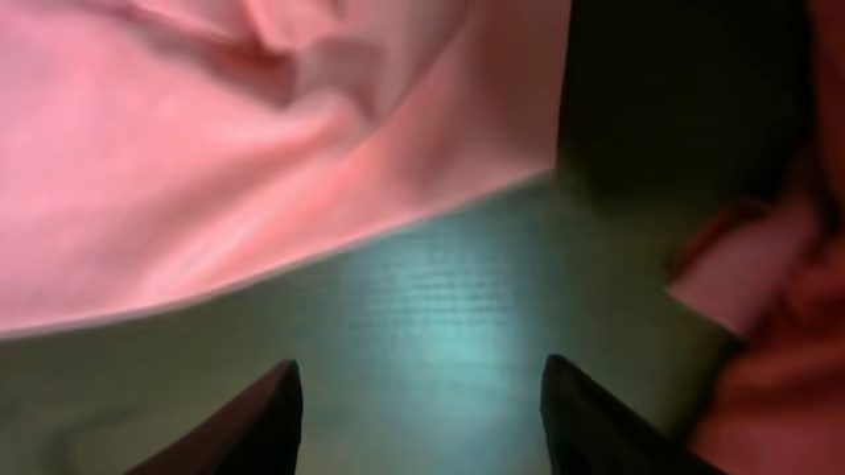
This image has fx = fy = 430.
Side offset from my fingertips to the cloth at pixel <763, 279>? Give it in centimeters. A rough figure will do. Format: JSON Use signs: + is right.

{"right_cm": 10}

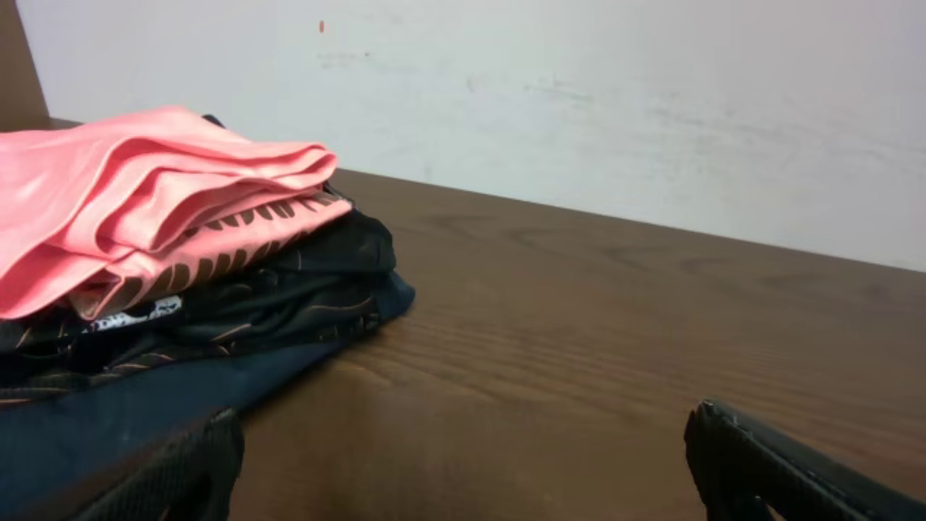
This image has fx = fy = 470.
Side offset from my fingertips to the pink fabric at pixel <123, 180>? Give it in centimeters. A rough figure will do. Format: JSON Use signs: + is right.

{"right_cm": -15}

